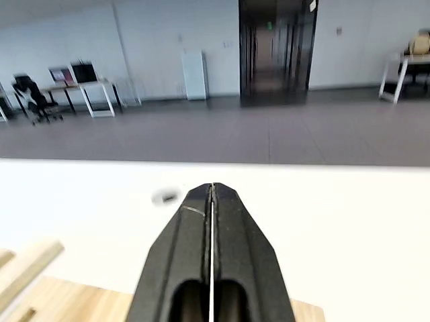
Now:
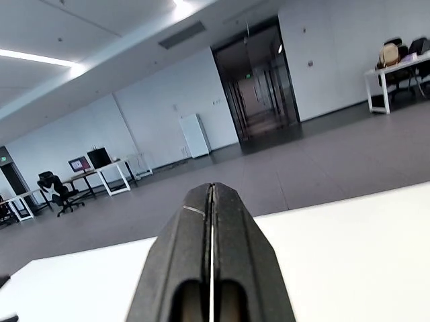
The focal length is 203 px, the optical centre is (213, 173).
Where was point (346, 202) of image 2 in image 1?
[333, 173]
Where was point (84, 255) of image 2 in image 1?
[51, 166]
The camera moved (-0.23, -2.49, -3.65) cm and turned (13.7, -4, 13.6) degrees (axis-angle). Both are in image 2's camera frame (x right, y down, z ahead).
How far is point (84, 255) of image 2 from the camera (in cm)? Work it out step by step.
Same point in image 1: (51, 166)
Lens distortion: small
Corrected for the turn = (51, 166) rotated by (-13.7, 4, -13.6) degrees = (75, 251)
Shift in x = 75 - 84 = -9 px, too small to triangulate
Depth: about 59.5 cm
